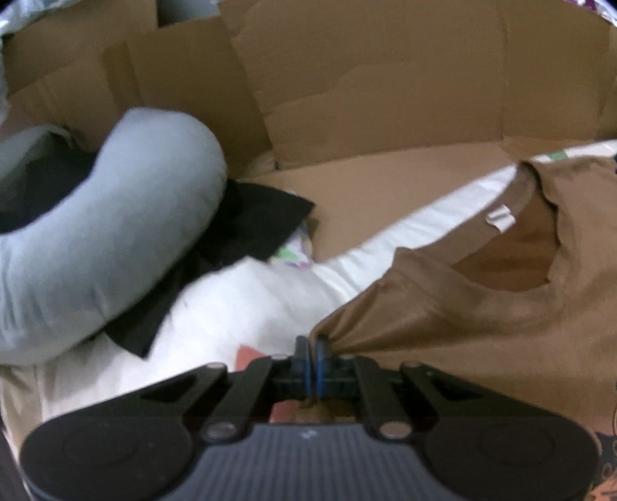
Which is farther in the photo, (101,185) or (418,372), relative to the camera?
(101,185)

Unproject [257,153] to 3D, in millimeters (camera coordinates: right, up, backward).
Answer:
(-61, 116, -330)

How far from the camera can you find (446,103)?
0.912 feet

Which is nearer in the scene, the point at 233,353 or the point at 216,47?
the point at 233,353

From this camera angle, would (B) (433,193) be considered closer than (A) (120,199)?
No

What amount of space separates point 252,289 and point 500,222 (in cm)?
19.8

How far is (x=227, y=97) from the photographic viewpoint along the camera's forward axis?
26.4 cm

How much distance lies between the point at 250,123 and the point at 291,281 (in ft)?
0.673

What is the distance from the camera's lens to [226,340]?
142mm

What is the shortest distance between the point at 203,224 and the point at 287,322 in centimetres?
8.7

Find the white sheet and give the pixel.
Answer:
(240, 303)

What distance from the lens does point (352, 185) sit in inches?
12.09

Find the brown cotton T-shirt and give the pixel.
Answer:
[492, 311]

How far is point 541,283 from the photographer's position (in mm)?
159

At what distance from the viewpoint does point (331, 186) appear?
1.031ft

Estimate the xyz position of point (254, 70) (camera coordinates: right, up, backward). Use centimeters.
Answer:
(-5.3, 17.9, -24.6)

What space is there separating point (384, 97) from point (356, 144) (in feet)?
0.222

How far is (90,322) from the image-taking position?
12.9cm

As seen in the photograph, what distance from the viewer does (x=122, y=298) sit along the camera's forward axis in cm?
14.0
